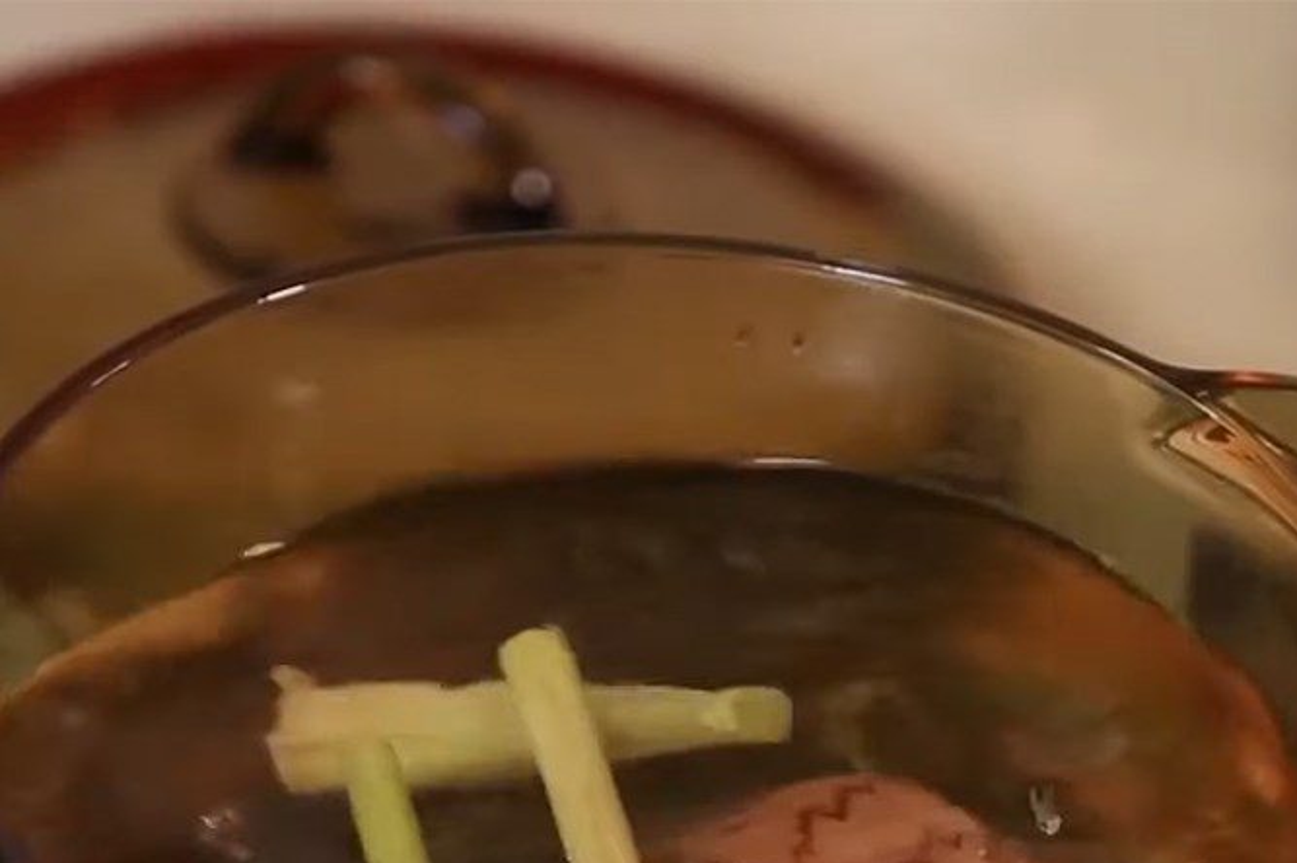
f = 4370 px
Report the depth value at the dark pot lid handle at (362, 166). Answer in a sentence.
From where the picture was taken, the dark pot lid handle at (362, 166) is about 895 mm away.
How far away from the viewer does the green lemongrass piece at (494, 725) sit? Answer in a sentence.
Judging by eye, the green lemongrass piece at (494, 725) is 680 mm from the camera.
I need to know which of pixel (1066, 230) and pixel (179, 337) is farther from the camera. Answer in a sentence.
Between pixel (1066, 230) and pixel (179, 337), the one lying at greater depth is pixel (1066, 230).
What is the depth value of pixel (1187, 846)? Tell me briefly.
The range from the camera to pixel (1187, 846) is 676 mm.
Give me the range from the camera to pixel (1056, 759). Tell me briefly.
From the lens, pixel (1056, 759) is about 699 mm away.
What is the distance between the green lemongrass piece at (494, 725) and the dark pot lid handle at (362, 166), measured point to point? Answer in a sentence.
The vector from the green lemongrass piece at (494, 725) to the dark pot lid handle at (362, 166) has a length of 248 mm.
